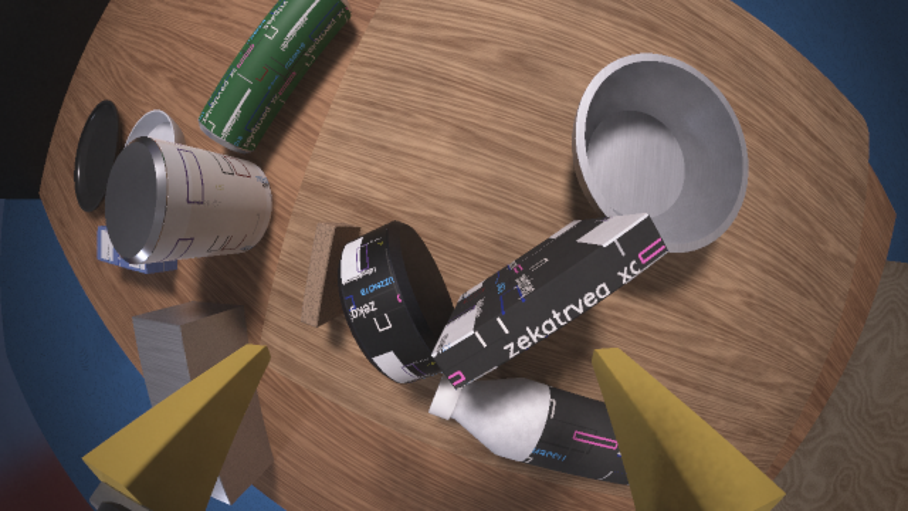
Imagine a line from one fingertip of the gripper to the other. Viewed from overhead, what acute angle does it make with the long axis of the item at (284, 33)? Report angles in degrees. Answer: 53
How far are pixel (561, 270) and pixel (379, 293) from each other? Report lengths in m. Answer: 0.077
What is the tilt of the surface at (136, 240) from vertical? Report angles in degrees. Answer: 89
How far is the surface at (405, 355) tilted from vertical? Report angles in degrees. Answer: 63
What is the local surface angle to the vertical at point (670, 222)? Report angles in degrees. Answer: 25
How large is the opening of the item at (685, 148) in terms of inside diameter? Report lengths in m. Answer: 0.104
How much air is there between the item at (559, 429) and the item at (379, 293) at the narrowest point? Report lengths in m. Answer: 0.009
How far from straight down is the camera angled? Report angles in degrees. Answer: 8
